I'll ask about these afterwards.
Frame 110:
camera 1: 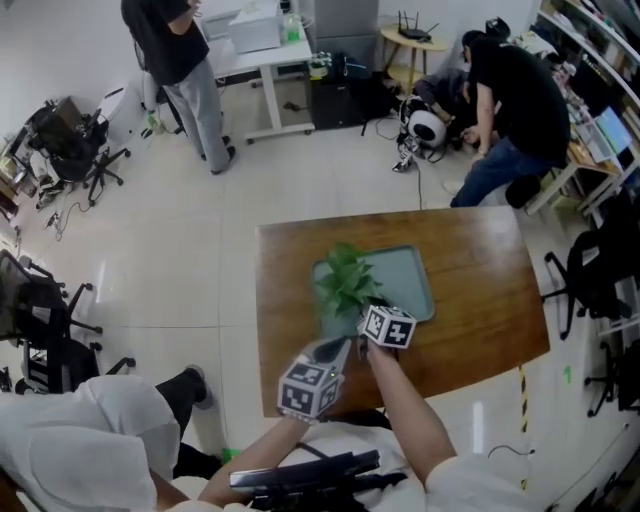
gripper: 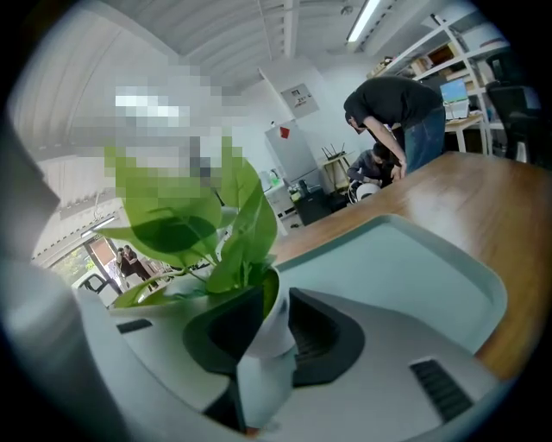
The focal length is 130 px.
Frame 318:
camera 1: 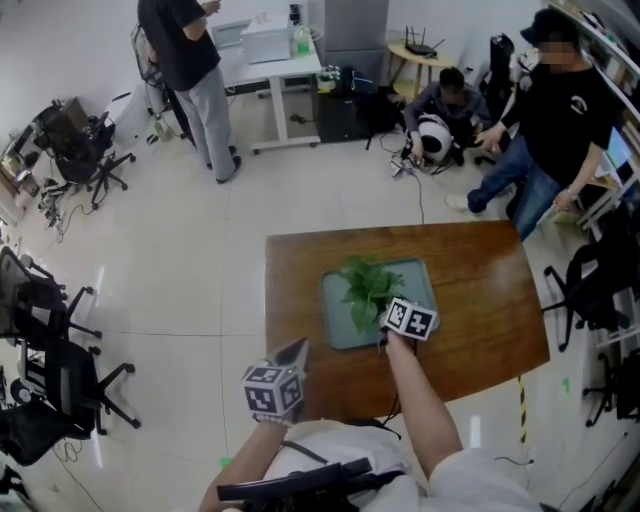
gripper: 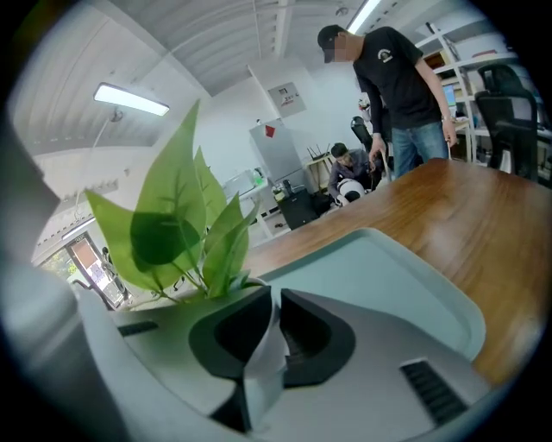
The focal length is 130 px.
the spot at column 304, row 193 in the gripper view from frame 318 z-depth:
1.62 m
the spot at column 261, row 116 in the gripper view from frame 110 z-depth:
2.03 m
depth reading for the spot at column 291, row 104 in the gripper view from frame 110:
1.81 m
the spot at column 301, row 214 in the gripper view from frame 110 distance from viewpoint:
1.71 m
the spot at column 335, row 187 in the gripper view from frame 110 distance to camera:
2.13 m
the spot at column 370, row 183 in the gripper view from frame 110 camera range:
1.25 m
